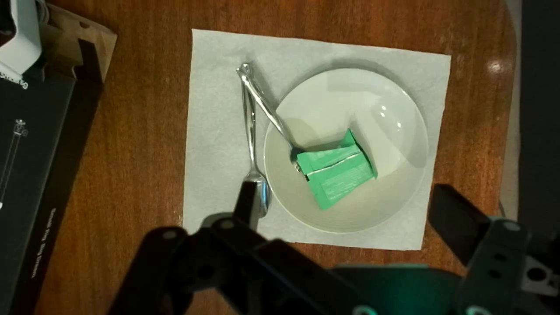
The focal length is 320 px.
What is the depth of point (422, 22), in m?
0.433
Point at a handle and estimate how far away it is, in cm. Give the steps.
Location: (243, 70)
Opposite edges: (241, 66), (280, 134)
Size in pixels = √((280 − 241)² + (134 − 66)²) = 78 px
Physical size ≈ 10.5 cm
Distance from the camera = focal length × physical size / size in pixels = 320 × 10.5 / 78 = 43.1 cm
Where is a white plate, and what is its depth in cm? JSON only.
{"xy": [347, 99], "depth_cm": 43.2}
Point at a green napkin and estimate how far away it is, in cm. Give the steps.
Location: (337, 169)
Opposite edges: (308, 183), (365, 155)
Size in pixels = √((365 − 308)² + (183 − 155)²) = 64 px
Physical size ≈ 8.5 cm
Distance from the camera = focal length × physical size / size in pixels = 320 × 8.5 / 64 = 42.5 cm
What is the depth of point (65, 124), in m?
0.381
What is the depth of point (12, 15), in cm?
35.9
